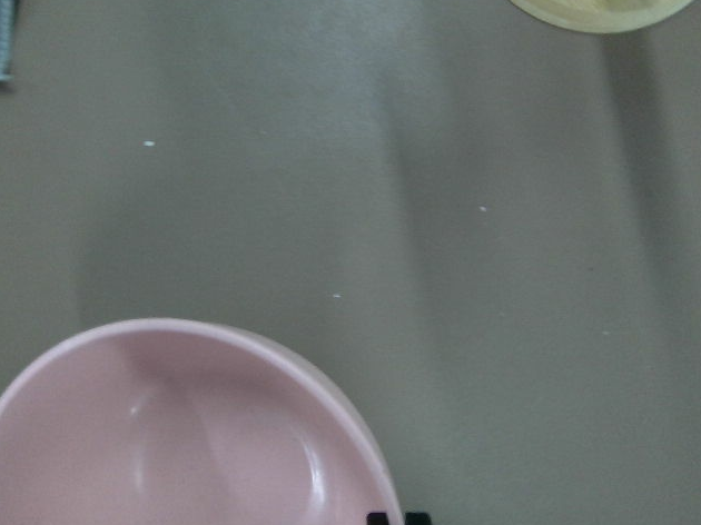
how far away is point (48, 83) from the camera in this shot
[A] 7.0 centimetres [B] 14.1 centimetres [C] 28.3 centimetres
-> C
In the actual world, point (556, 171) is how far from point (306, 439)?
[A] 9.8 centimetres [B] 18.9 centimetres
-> B
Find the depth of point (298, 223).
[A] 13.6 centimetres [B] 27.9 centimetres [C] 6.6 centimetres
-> B
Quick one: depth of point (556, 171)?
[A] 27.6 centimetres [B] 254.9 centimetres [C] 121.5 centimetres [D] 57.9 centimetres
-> A
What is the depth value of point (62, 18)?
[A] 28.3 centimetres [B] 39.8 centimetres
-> A
